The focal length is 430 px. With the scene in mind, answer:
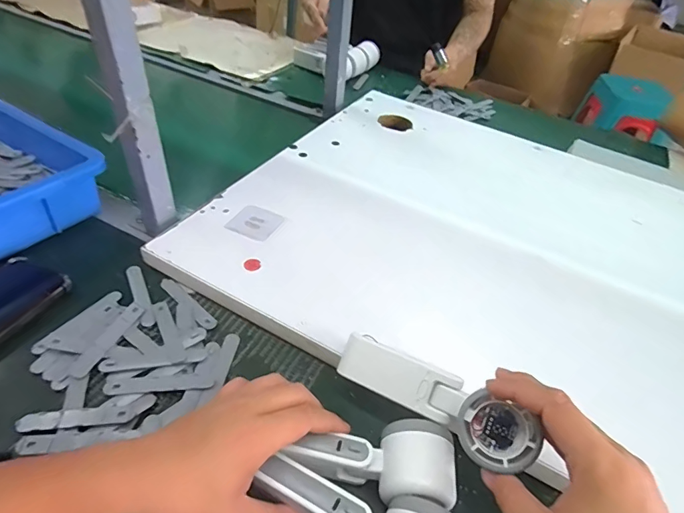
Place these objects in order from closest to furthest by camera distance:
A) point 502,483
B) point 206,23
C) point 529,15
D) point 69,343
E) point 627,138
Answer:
point 502,483 → point 69,343 → point 627,138 → point 206,23 → point 529,15

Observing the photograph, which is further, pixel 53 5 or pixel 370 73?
pixel 53 5

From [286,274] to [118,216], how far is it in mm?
249

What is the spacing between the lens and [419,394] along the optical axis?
13.84 inches

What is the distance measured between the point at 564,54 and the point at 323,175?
2.33 m

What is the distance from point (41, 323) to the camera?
1.434 feet

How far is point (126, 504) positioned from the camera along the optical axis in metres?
0.27

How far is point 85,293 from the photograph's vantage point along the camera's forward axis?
1.546 feet

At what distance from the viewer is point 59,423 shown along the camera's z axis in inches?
14.30

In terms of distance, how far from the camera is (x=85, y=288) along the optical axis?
0.48 m

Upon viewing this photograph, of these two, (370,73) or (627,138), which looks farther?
(370,73)

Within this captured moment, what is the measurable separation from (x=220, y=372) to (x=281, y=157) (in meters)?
0.36

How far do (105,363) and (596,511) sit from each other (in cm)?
40.2

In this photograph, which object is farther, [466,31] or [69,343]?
[466,31]

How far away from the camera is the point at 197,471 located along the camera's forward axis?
28.7 centimetres

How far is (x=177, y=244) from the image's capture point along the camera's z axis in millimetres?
505

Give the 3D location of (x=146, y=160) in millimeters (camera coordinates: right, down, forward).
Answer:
(-214, -106, 477)

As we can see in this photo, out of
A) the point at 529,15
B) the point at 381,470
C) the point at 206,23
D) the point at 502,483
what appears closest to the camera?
the point at 502,483

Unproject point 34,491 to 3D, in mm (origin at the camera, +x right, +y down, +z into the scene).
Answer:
(-185, 141, 261)

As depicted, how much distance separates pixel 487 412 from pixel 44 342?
405 mm

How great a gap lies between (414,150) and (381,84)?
357mm

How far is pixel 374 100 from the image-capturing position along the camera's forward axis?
0.85m

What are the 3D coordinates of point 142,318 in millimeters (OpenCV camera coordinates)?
(-208, 64, 452)
